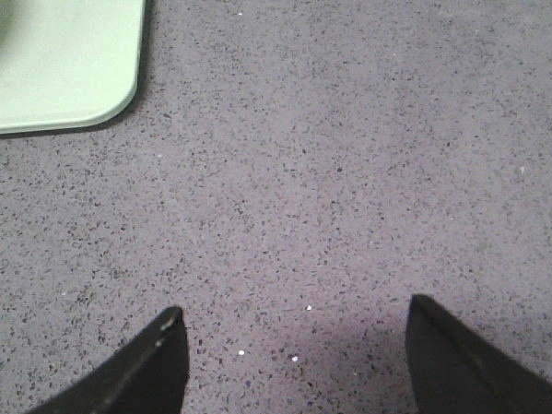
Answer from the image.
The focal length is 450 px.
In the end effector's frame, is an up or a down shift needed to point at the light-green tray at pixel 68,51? up
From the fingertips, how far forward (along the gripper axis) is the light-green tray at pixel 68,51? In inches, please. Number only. 10.5
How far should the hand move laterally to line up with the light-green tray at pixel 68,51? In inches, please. left: 6.8
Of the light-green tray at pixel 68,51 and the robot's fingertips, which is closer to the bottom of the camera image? the robot's fingertips
